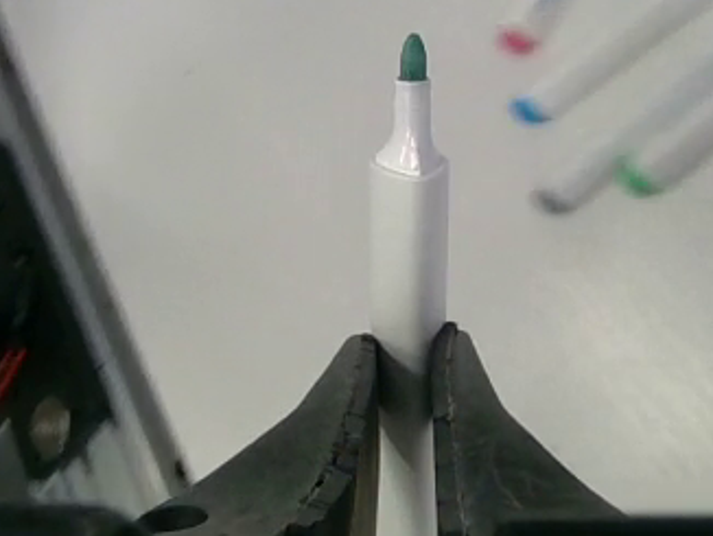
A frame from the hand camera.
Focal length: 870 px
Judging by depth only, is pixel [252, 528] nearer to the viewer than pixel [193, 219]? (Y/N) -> Y.
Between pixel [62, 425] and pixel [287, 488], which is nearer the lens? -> Pixel [287, 488].
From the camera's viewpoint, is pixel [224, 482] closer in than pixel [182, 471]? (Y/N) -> Y.
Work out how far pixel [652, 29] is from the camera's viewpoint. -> Around 0.253 m.
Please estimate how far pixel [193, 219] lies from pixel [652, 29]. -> Around 0.225 m.
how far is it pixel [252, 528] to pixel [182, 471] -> Around 0.332 m.
